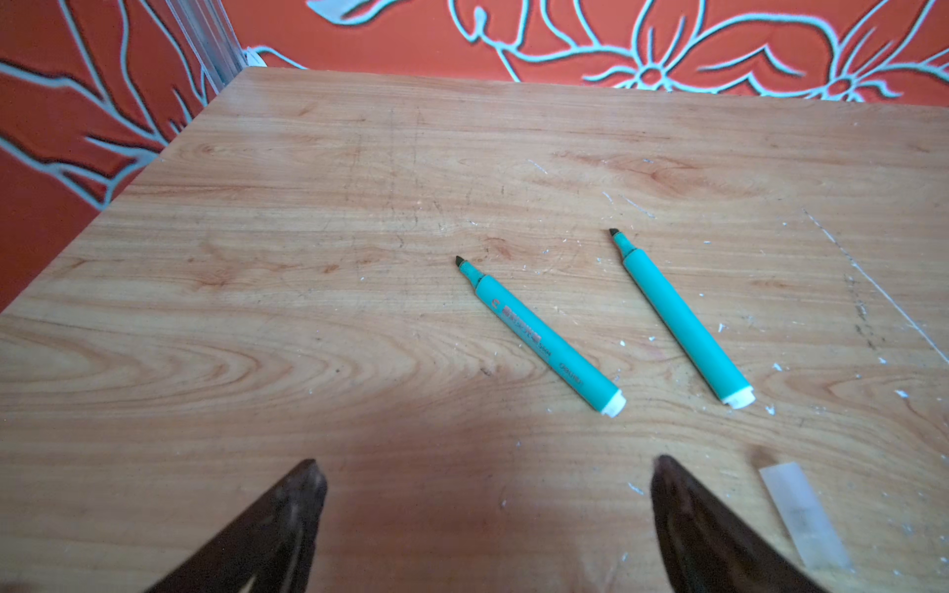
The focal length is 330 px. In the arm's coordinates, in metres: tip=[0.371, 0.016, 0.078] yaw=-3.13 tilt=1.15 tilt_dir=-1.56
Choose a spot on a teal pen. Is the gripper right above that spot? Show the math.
Teal pen: at (575, 369)
Spot straight below the gripper: (477, 512)
Gap right in the picture ≈ 0.050 m
Gap up in the picture ≈ 0.057 m
Picture right, in the arm's axes = (cos(yaw), sin(yaw)) = (cos(-3.13), sin(-3.13)) = (-1.000, -0.012)
Picture up, in the arm's axes = (-sin(yaw), cos(yaw)) = (0.012, -1.000)
Move = gap right × picture right + gap up × picture up = 0.050 × (-1.000, -0.012) + 0.057 × (0.012, -1.000) = (-0.049, -0.058) m
New position = tip + move = (0.371, 0.016) + (-0.049, -0.058) = (0.322, -0.042) m
Distance to move = √((-0.049)² + (-0.058)²) = 0.076 m
Lined up (within 0.02 m)? 0.076 ≥ 0.02, so no
